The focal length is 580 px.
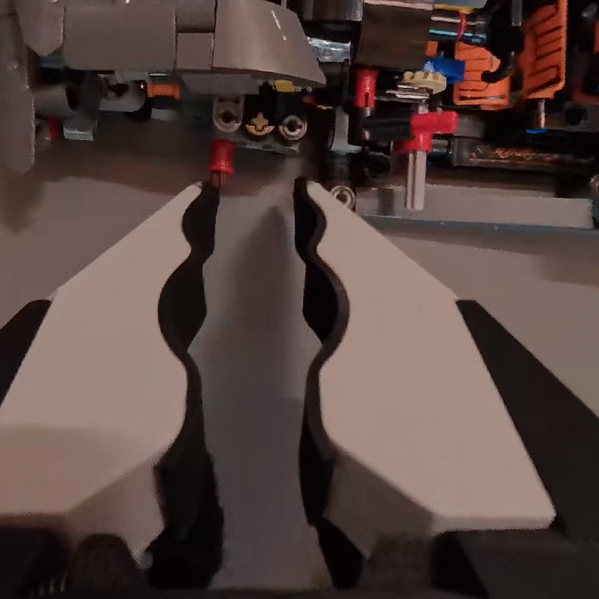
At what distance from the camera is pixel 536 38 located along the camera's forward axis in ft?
0.475

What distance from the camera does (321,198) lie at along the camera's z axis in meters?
0.121

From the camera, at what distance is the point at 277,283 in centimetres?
16.8

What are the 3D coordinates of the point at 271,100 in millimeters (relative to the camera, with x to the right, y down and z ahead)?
(-7, -51, 138)

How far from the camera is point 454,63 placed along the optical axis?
145 millimetres

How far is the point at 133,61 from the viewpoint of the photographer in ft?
0.379

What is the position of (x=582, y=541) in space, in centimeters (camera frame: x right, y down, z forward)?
(3.0, 2.5, 6.7)

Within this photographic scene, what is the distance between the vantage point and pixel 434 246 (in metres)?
0.174

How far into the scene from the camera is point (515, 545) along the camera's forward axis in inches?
2.59

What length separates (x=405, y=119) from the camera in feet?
0.470

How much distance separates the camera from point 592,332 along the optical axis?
18.3 centimetres
